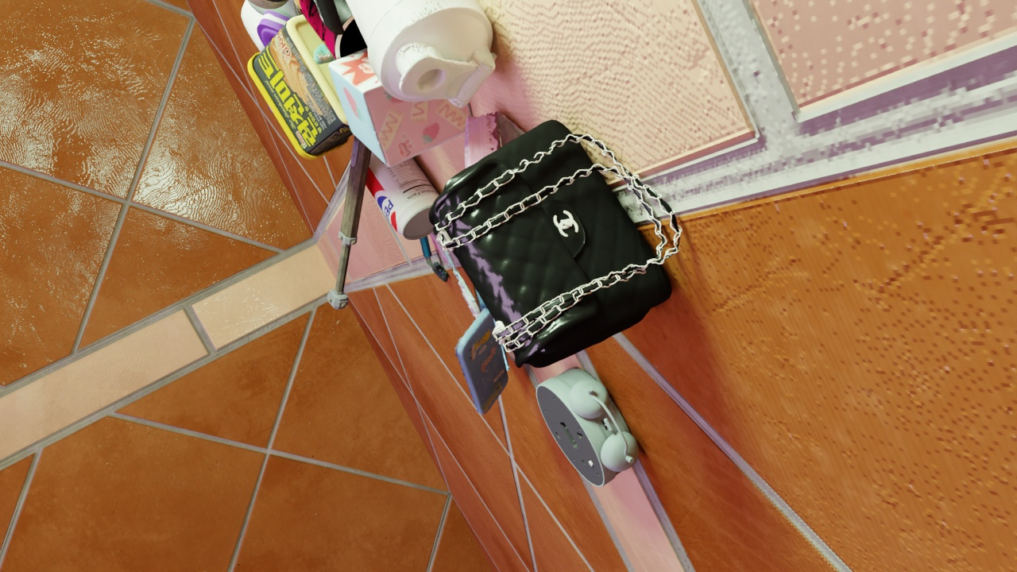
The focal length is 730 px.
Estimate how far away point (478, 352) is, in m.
0.859
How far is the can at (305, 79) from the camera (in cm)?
80.7
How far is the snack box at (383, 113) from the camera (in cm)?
68.3
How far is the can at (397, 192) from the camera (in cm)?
92.3
